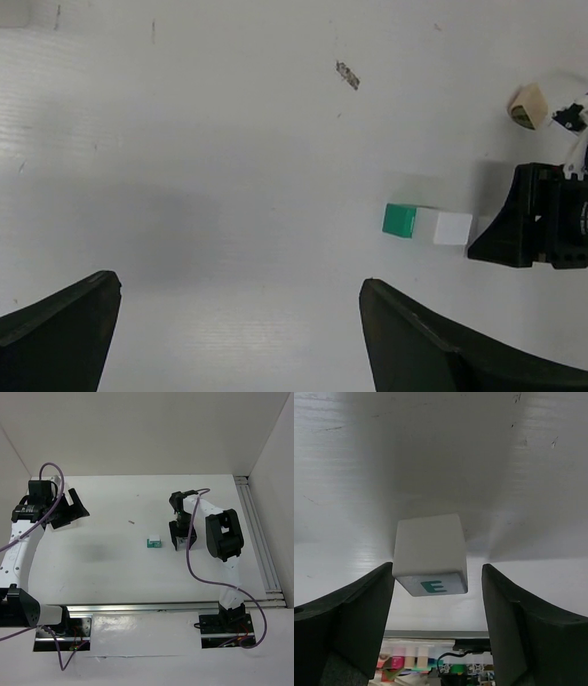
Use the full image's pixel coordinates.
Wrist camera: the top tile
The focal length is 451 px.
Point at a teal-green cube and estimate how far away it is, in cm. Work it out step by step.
Position in the image: (401, 221)
Edge pixels: (396, 236), (402, 205)
Apparent span = sqrt((402 - 396)**2 + (236 - 205)**2) = 32 px
Actual span ~ 3.0 cm
Distance from the camera = focal length * actual span / apparent span = 451 * 3.0 / 32 = 42.3 cm
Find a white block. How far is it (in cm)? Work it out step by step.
Position in the image: (452, 227)
Edge pixels: (415, 224), (469, 231)
Apparent span = sqrt((469 - 415)**2 + (231 - 224)**2) = 54 px
Actual span ~ 5.2 cm
Distance from the camera = focal length * actual span / apparent span = 451 * 5.2 / 54 = 43.4 cm
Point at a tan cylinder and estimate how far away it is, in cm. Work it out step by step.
Position in the image: (527, 106)
Edge pixels: (518, 88), (538, 128)
Apparent span = sqrt((538 - 518)**2 + (128 - 88)**2) = 45 px
Actual span ~ 4.9 cm
Distance from the camera = focal length * actual span / apparent span = 451 * 4.9 / 45 = 49.1 cm
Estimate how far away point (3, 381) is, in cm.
8.3
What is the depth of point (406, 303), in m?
0.116
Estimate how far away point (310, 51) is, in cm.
38.2
